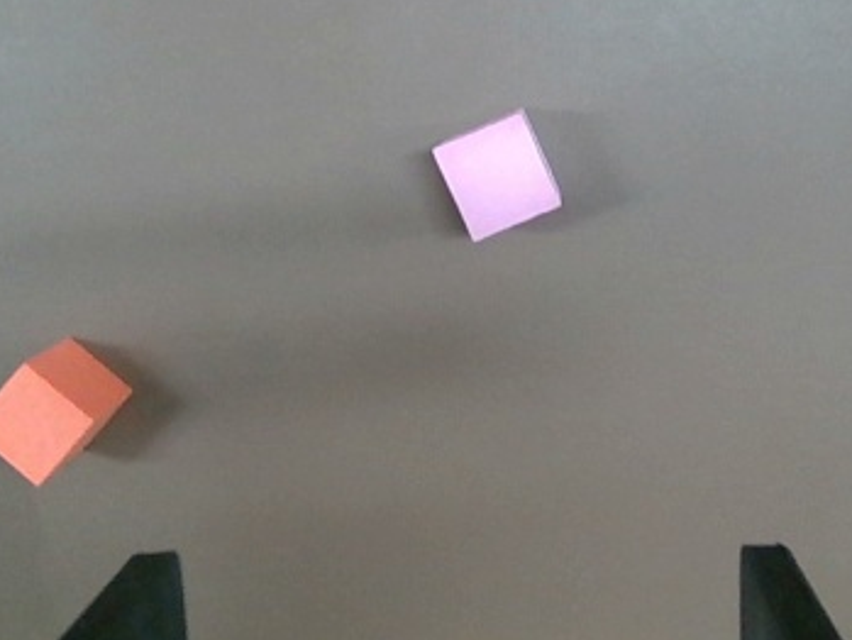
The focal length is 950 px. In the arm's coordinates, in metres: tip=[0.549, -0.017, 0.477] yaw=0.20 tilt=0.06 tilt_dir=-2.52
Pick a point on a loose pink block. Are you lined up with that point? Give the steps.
Loose pink block: pixel (499, 174)
Going straight down, the gripper lands at: (547, 202)
Error right in the image ≈ -0.028 m
Error up in the image ≈ 0.025 m
Image right, in the arm's axes = (cos(yaw), sin(yaw)) = (cos(0.20), sin(0.20)) = (0.980, 0.199)
Image up, in the arm's axes = (-sin(yaw), cos(yaw)) = (-0.199, 0.980)
Move = error right * image right + error up * image up = -0.028 * (0.980, 0.199) + 0.025 * (-0.199, 0.980) = (-0.032, 0.019) m
Goal = tip + move = (0.549, -0.017) + (-0.032, 0.019) = (0.517, 0.002) m
Length of the move = sqrt((-0.032)^2 + 0.019^2) = 0.037 m
Lined up (within 0.02 m)? 0.037 >= 0.02, so no
